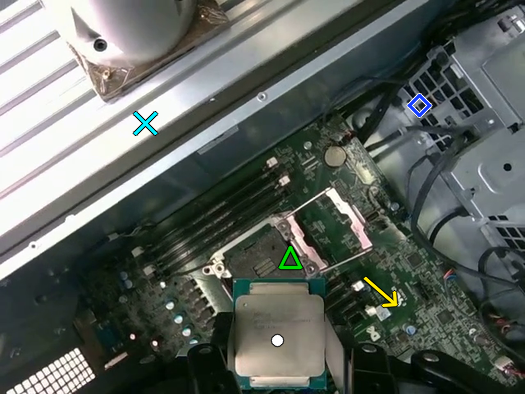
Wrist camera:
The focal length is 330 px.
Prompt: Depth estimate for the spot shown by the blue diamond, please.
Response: 12.0 inches.

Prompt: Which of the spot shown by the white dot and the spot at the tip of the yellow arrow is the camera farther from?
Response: The spot at the tip of the yellow arrow.

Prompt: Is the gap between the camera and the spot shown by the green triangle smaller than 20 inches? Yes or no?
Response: Yes.

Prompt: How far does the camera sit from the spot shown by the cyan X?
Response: 13.6 inches.

